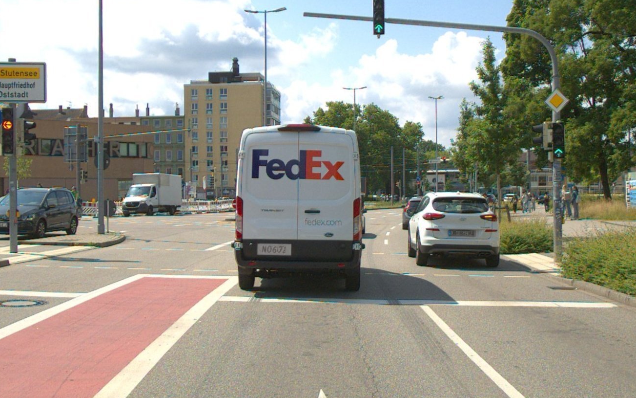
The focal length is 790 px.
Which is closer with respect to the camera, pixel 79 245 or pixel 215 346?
pixel 215 346

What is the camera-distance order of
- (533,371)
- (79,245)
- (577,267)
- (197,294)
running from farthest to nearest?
(79,245), (577,267), (197,294), (533,371)

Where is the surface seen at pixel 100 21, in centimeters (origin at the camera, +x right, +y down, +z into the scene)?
(-755, -586, 2726)

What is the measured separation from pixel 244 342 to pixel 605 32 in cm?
5050

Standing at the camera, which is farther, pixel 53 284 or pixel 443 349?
pixel 53 284

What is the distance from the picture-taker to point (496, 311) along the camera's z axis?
10.5m

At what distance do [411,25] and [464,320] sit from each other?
10.4 metres

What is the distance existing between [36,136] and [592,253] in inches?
2347

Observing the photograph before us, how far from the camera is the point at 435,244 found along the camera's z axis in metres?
17.2

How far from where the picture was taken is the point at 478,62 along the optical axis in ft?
92.2

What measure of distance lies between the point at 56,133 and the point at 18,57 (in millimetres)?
49554

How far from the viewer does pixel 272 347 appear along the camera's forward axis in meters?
7.93

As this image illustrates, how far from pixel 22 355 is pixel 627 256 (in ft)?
30.1

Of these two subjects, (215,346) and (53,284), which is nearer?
(215,346)

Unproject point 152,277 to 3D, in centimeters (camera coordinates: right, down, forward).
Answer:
(-304, 137, 1450)

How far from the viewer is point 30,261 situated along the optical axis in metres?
17.4

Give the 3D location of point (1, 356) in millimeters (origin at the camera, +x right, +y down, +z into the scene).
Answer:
(-2922, 1387, 7279)

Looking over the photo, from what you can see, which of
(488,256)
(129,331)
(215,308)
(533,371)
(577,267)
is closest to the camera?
(533,371)

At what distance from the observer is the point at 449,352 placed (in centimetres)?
769

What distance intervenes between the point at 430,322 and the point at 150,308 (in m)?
3.77

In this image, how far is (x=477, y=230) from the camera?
17149mm

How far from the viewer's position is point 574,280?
46.9 ft

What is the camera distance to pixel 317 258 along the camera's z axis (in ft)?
38.1
